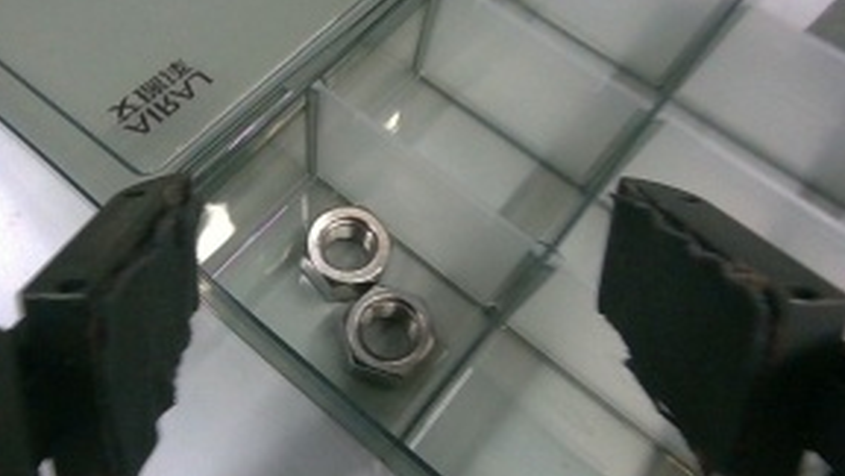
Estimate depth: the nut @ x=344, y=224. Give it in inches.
The nut @ x=344, y=224 sits about 6.5 in away.
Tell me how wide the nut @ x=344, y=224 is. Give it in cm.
I'd say 2.2 cm.
